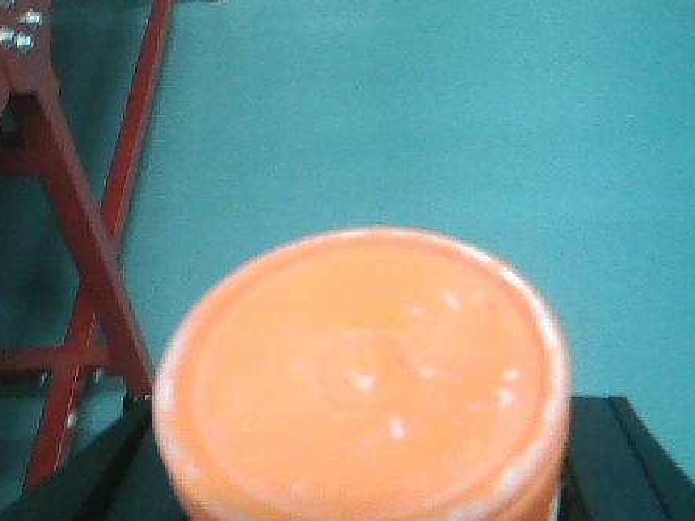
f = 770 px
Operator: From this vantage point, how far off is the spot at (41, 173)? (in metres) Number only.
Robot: 0.911
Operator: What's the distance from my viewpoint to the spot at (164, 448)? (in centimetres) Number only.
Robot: 9.8
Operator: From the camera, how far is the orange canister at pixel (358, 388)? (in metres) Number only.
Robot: 0.100
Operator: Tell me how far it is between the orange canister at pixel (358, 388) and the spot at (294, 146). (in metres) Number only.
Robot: 1.686
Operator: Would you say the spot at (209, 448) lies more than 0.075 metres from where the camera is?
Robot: yes
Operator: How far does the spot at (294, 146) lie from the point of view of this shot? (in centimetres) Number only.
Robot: 175.9
